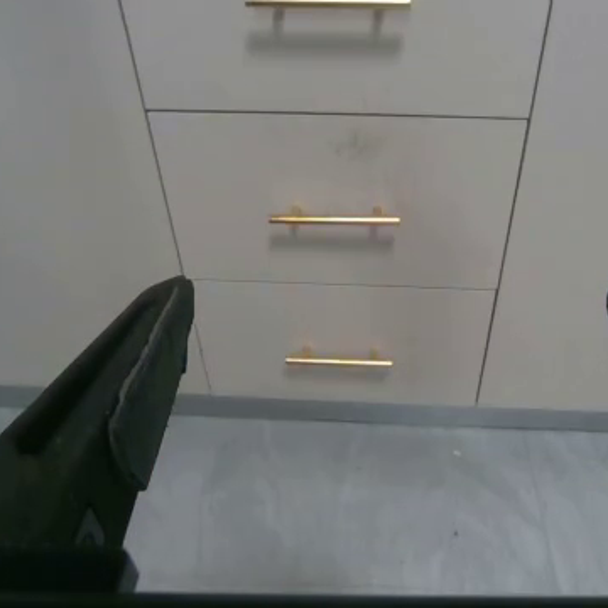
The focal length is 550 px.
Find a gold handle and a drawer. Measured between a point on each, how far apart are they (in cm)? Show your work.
Gold handle: at (304, 357), depth ≈ 80.7 cm
Drawer: at (439, 58), depth ≈ 53.4 cm
Offset in the image plane ≈ 35.6 cm
Depth offset = 80.7 - 53.4 = 27.3 cm
Total distance = √(offset in the image plane² + depth offset²) = √(35.6² + 27.3²) = 44.9 cm
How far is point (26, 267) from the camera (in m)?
0.736
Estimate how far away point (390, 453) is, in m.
0.889
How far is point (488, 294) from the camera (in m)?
0.719
